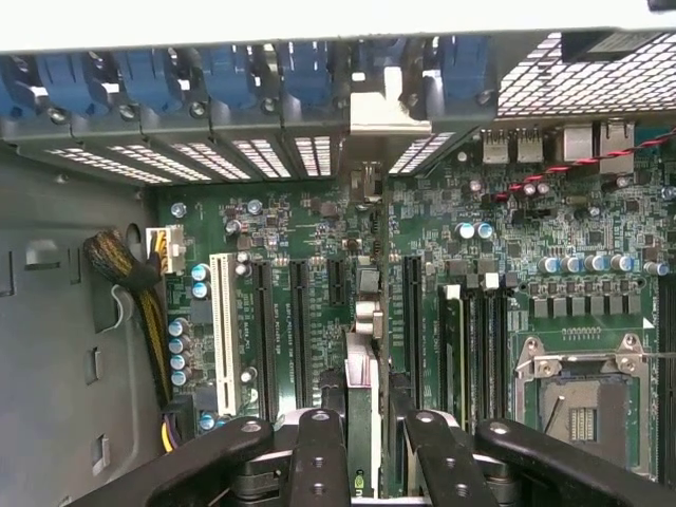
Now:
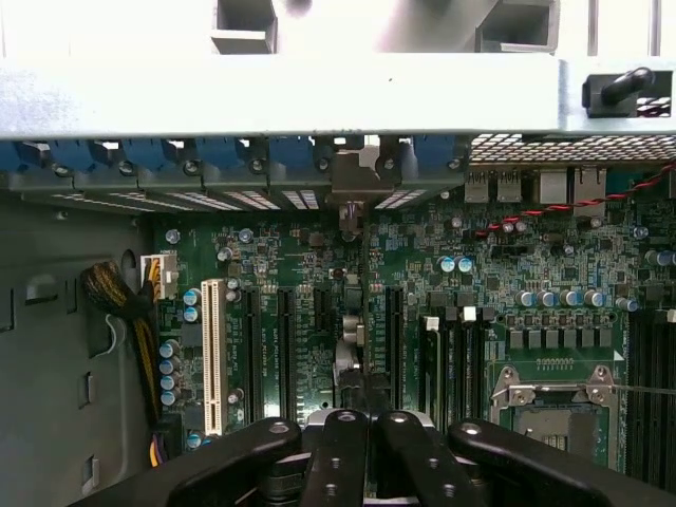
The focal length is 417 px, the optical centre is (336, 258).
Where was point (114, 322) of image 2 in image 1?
[120, 295]
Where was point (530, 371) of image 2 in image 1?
[556, 341]
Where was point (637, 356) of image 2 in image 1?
[668, 323]
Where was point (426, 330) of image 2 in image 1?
[446, 299]
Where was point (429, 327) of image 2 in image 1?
[449, 296]
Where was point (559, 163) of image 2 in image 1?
[584, 116]
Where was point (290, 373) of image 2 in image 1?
[305, 349]
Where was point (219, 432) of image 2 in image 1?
[232, 412]
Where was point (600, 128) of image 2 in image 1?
[664, 22]
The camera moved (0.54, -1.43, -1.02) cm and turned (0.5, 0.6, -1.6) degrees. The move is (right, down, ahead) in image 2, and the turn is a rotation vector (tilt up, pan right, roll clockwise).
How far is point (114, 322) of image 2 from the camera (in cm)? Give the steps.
Same point in image 1: (120, 295)
Lens distortion: small
Corrected for the turn = (120, 295) rotated by (-0.5, -0.6, 1.6) degrees = (113, 293)
Shift in y = 293 − 322 = -29 px
Pixels from centre = 293 − 258 = 35 px
Depth = (focal length × move down − pixels from centre × move ahead) / shift = (417 × (-1.43) − 35 × (-1.02)) / (-29) = (-596.31 − (-35.7)) / (-29) = -560.61 / (-29) = 19.3 cm
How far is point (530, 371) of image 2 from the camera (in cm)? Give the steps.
Same point in image 1: (556, 341)
Lens distortion: small
Corrected for the turn = (556, 341) rotated by (-0.5, -0.6, 1.6) degrees = (548, 350)
Shift in y = 350 − 371 = -21 px
Pixels from centre = 350 − 258 = 92 px
Depth = (focal length × move down − pixels from centre × move ahead) / shift = (417 × (-1.43) − 92 × (-1.02)) / (-21) = (-596.31 − (-93.84)) / (-21) = -502.47 / (-21) = 23.9 cm
